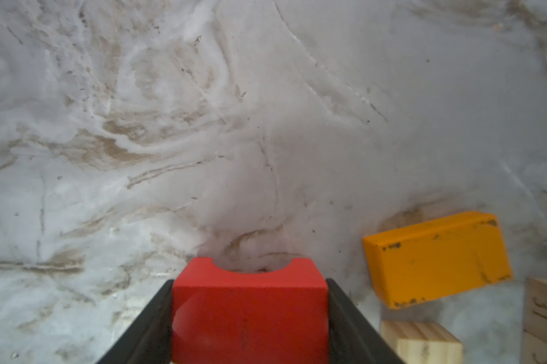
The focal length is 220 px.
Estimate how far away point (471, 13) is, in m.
0.119
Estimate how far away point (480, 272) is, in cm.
10.1
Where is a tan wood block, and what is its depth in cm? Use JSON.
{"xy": [422, 342], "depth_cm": 10.0}
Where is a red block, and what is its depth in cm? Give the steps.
Location: (245, 318)
Opposite edges: (172, 310), (327, 310)
Span in the image = 327 - 172 = 155 px
Physical span ≈ 5.6 cm
Depth = focal length × physical span / span in the image = 220 × 5.6 / 155 = 7.9 cm
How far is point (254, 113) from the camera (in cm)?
11.9
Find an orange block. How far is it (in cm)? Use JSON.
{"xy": [440, 258], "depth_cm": 10.2}
